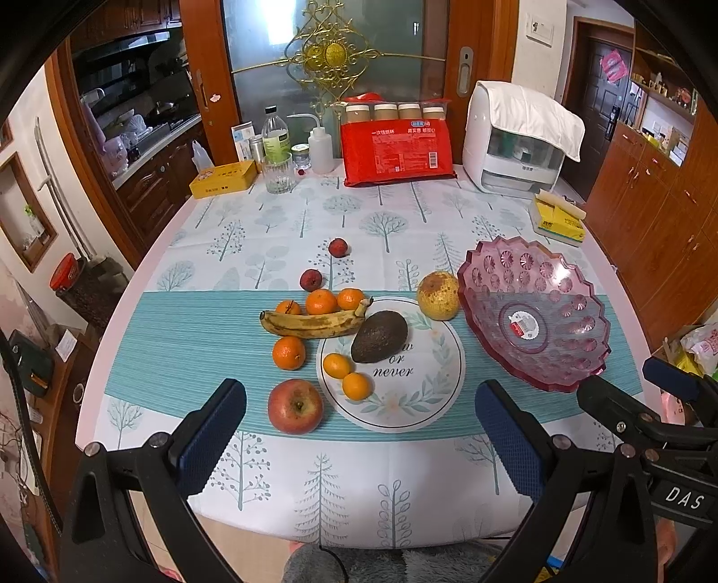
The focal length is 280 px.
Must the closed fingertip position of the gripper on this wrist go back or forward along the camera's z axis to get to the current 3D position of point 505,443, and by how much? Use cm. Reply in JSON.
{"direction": "back", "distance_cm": 5.2}

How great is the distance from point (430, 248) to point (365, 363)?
25.9 cm

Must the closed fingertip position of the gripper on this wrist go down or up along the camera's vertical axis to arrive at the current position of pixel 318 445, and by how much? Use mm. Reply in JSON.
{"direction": "down", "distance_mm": 135}

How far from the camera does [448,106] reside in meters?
0.596

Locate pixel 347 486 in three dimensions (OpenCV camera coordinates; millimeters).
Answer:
(-12, 211, 267)

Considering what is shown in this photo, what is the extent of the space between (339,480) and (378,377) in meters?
0.142

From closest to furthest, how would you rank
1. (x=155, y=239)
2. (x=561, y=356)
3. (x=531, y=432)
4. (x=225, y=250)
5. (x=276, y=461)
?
(x=531, y=432), (x=276, y=461), (x=561, y=356), (x=225, y=250), (x=155, y=239)

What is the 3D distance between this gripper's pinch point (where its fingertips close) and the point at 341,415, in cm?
21.8

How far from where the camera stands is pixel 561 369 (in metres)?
0.305

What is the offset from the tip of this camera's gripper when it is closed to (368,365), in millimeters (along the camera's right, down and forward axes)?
(15, 48, 231)

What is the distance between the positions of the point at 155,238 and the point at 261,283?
1.341 m

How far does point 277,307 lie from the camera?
386 millimetres

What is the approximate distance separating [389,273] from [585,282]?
14.02 inches

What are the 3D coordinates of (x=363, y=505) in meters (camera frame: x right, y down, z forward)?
(0.007, 0.229, 0.253)

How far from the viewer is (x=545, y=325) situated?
38.2 cm

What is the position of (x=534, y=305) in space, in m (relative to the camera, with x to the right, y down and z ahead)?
(0.305, 0.003, 0.406)

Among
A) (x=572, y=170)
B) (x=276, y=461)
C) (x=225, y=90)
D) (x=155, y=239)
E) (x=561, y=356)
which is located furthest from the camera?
(x=572, y=170)

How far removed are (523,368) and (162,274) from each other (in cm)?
66.7

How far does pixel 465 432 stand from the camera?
0.300m

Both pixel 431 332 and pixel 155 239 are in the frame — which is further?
pixel 155 239

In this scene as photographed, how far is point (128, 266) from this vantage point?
3.590 feet

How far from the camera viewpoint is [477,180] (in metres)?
0.605

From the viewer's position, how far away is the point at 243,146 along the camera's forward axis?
2.210ft

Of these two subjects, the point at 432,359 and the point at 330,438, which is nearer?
the point at 330,438

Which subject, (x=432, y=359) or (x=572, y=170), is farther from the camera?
(x=572, y=170)

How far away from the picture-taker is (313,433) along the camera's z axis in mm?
307

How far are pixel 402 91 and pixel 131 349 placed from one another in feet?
2.970
